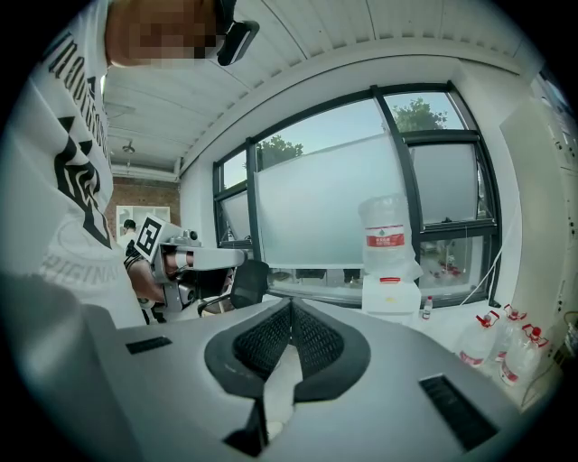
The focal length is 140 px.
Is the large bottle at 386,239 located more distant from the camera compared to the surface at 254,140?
No.
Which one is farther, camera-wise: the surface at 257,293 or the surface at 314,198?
The surface at 314,198.
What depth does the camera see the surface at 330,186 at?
1.27 metres.
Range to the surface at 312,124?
1.32 metres.
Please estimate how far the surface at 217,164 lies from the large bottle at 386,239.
2.73 metres.
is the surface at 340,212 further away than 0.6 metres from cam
Yes.
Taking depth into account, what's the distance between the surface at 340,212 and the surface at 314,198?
0.29 metres.
